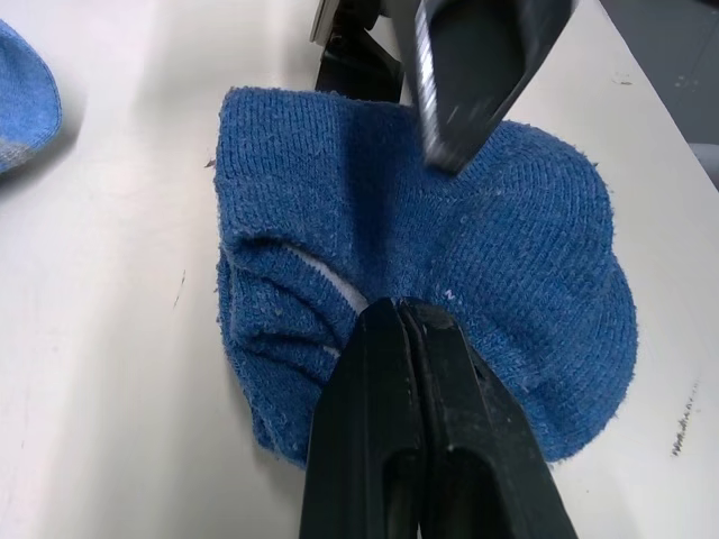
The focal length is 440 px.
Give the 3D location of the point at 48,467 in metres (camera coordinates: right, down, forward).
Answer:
(-0.067, 0.044, 0.096)

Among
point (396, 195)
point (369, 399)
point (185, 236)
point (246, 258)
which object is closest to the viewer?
point (369, 399)

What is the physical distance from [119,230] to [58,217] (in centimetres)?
2.0

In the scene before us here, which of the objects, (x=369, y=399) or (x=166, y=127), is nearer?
(x=369, y=399)

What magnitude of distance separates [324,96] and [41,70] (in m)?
0.101

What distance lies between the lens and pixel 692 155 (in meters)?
0.150

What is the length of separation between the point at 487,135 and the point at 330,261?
0.039 metres

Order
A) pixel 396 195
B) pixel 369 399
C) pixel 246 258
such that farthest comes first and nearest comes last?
pixel 396 195 → pixel 246 258 → pixel 369 399

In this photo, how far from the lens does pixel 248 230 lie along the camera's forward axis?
8.5 cm

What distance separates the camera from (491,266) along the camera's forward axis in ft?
0.294

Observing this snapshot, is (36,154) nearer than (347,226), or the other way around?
(347,226)

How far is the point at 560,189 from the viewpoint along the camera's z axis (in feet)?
0.299

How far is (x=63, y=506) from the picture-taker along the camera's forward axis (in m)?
0.092

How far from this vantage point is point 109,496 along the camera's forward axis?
9.3 centimetres

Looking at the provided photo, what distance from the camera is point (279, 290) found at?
8.7 centimetres

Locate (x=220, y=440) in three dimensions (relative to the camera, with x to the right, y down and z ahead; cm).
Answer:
(-3.0, 3.8, 9.8)

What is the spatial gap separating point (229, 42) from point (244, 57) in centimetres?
1.3

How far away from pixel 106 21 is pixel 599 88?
203 mm

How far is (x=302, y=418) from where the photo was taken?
84 millimetres

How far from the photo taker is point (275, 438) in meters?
0.084

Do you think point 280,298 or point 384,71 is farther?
point 384,71

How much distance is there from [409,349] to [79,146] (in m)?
0.137

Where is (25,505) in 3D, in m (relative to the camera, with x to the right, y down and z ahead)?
(-0.069, 0.050, 0.092)
